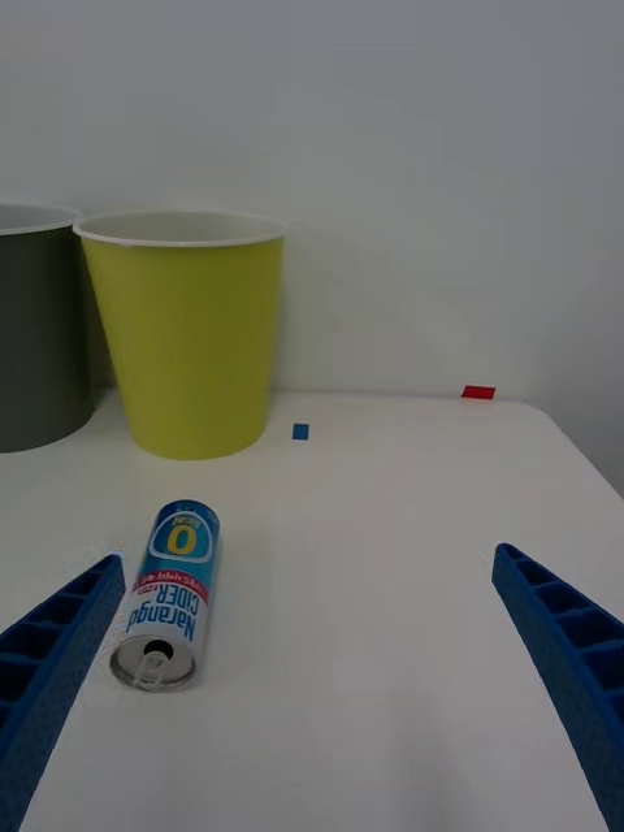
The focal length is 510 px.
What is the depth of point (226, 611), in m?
0.376
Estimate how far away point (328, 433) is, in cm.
61.4
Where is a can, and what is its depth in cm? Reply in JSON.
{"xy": [165, 622], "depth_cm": 30.4}
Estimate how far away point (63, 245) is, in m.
0.492
